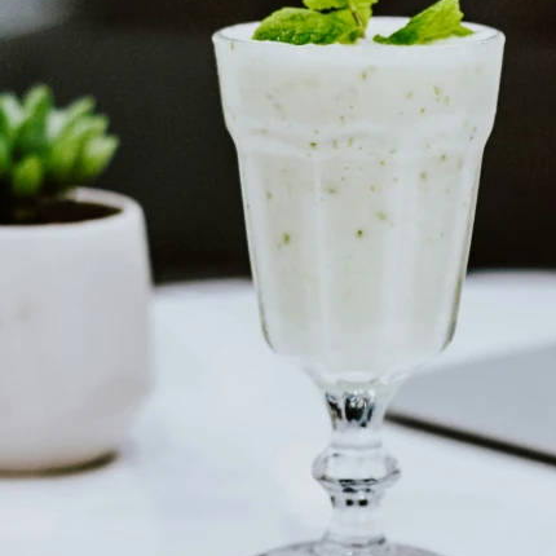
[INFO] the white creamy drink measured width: 2.6 inches
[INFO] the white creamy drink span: 4.0 inches
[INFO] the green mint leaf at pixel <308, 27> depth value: 25.0 inches
